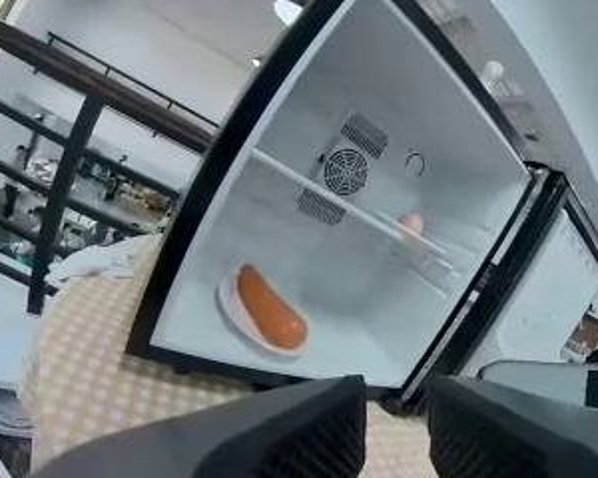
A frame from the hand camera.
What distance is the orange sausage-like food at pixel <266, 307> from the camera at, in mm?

416 mm

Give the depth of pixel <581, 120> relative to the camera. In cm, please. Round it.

130 cm

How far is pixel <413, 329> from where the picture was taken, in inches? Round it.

19 in

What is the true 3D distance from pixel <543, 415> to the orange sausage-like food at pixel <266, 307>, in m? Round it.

0.38 m

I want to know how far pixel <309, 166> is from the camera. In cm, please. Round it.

50 cm

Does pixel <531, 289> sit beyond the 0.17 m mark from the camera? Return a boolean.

true

